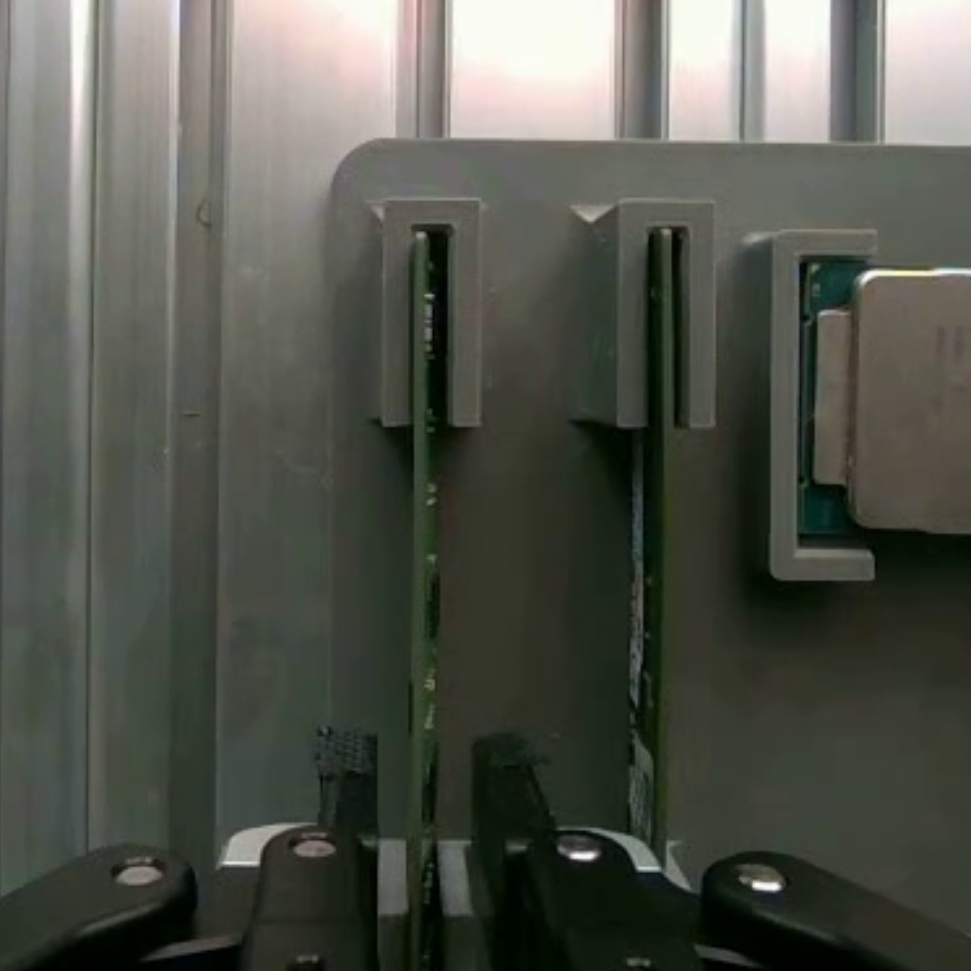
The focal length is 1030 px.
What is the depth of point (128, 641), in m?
0.186
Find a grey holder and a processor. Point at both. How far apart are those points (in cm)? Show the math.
Grey holder: at (899, 732), depth ≈ 18.0 cm
Processor: at (964, 399), depth ≈ 16.6 cm
Offset across the image ≈ 5.9 cm
Depth offset = 18.0 - 16.6 = 1.4 cm
Total distance = √(offset across the image² + depth offset²) = √(5.9² + 1.4²) = 6.1 cm
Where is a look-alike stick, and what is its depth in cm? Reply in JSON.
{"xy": [649, 524], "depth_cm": 16.8}
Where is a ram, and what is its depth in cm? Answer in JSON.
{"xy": [425, 498], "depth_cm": 16.1}
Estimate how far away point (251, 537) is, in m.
0.184
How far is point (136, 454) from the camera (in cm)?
18.6
